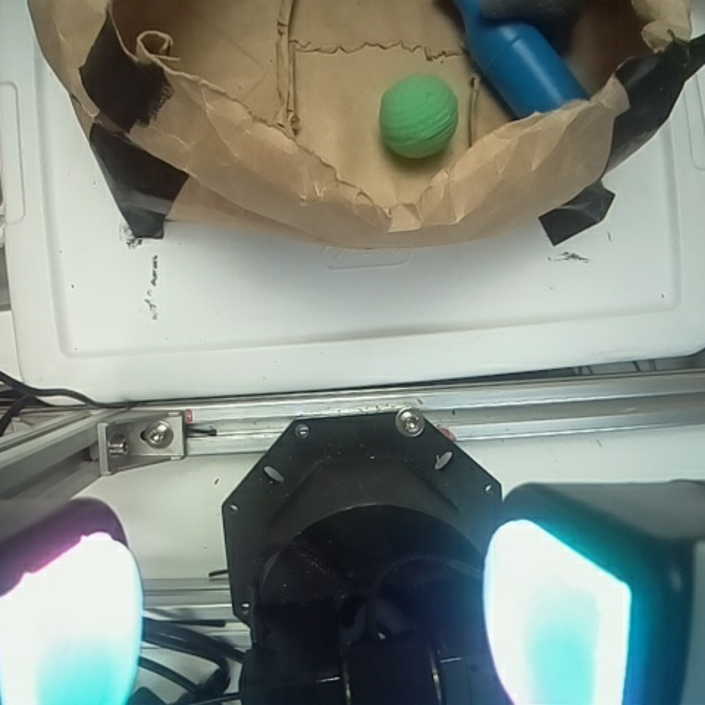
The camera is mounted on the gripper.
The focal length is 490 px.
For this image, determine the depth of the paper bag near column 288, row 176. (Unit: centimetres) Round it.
around 16 centimetres
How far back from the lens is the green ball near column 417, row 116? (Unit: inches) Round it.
around 10 inches
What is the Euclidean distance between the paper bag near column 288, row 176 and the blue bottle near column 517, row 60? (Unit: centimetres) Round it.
around 17 centimetres
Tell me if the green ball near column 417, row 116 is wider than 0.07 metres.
no
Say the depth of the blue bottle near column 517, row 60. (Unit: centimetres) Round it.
around 24 centimetres
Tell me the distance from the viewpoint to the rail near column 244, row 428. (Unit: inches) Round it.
around 11 inches
